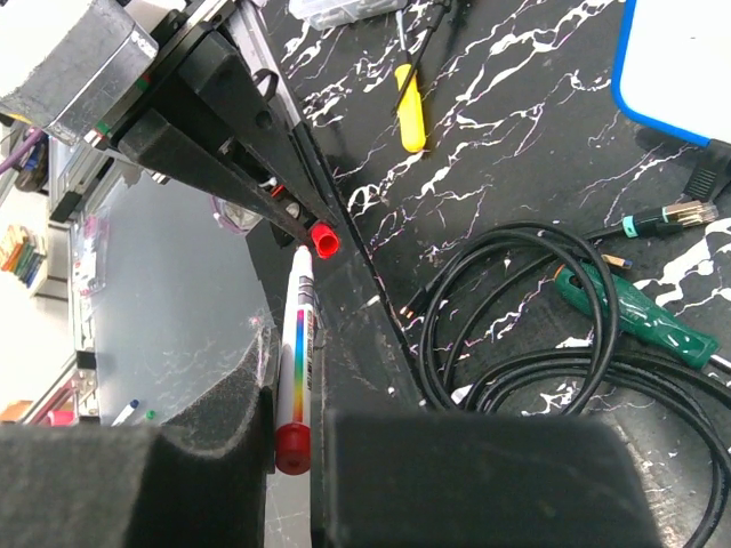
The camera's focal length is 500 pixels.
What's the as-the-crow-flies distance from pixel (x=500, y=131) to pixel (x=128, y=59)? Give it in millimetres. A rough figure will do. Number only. 303
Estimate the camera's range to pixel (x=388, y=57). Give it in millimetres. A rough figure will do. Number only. 477
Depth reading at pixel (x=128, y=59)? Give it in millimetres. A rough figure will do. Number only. 136
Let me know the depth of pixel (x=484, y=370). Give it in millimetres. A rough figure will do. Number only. 347
